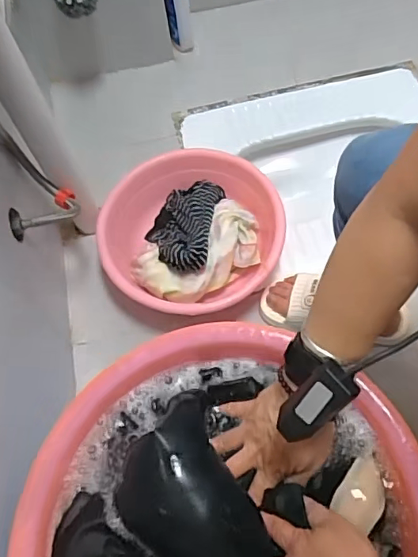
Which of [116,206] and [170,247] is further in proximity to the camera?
[116,206]

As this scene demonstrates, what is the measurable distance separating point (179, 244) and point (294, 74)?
2.375 ft

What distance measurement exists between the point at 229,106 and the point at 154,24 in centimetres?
24.3

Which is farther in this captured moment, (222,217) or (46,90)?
(46,90)

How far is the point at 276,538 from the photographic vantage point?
1.507 feet

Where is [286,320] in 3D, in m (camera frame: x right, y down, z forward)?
(0.124, 0.064, 0.802)

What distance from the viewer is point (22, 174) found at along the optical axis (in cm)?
77.0

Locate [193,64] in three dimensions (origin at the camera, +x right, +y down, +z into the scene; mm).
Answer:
(-37, -500, 1131)

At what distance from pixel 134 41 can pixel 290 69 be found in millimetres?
428

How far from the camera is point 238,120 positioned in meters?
1.046

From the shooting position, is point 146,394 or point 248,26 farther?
point 248,26

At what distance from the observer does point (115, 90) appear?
112.8cm

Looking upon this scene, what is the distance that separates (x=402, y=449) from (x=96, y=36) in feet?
3.138

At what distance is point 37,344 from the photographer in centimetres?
77.4

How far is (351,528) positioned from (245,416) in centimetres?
13.8

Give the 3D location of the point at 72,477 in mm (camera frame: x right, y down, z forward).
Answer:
(-121, 176, 486)

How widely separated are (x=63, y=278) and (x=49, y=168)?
7.01 inches

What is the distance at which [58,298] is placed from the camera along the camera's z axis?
0.810 metres

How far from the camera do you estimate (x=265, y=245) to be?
867 mm

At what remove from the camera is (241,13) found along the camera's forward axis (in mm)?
1128

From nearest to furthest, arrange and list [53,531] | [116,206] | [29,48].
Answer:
[53,531]
[116,206]
[29,48]

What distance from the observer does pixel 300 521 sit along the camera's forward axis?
45.4 centimetres

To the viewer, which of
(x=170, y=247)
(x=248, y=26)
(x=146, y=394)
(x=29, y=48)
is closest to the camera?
(x=146, y=394)
